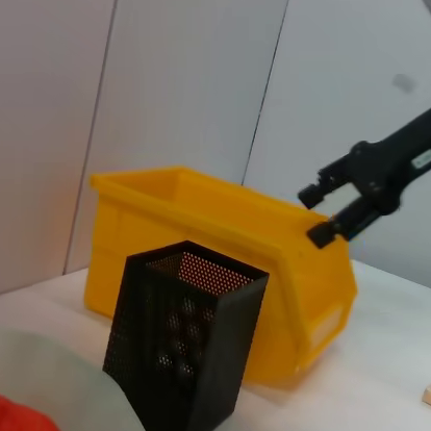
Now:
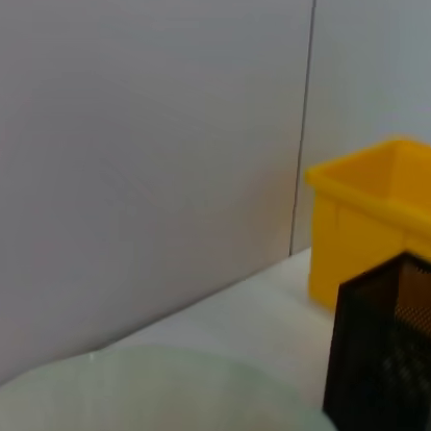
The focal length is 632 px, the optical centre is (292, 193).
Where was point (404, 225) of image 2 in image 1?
[185, 224]
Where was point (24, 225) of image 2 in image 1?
out of view
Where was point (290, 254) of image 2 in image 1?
[64, 273]
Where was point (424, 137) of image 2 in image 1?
hidden
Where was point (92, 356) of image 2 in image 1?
out of view
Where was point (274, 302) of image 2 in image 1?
[47, 311]
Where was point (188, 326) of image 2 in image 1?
out of view
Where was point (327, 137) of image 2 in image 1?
[111, 160]
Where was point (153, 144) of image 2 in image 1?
out of view
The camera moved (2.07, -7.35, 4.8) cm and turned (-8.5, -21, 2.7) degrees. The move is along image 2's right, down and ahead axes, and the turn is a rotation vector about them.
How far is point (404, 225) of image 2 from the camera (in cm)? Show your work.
Match in image 1: (185, 224)
Lens distortion: small
Without the rotation = (185, 224) rotated by (8.5, 21, -2.7) degrees = (419, 128)
Shift in y = 128 - 225 = -97 px
Pixels from centre = 128 - 193 = -65 px
Depth = (focal length * move down - pixels from centre * move ahead) / shift = (632 * (-7.35) - (-65) * 4.8) / (-97) = (-4645.2 - (-312)) / (-97) = -4333.2 / (-97) = 44.7 cm
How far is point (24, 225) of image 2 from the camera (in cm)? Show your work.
Match in image 1: out of view, so can't triangulate
Estimated depth ~ 38.5 cm
